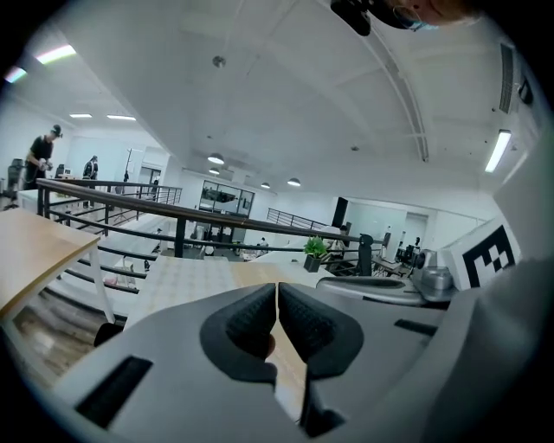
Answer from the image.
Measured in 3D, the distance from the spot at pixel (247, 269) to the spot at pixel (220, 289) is 25.3 centimetres.
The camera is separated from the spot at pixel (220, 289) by 52.0 centimetres.
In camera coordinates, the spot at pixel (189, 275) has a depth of 53.0 centimetres.
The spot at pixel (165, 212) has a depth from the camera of 71.3 centimetres.
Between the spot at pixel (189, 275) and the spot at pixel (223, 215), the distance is 49.9 centimetres.
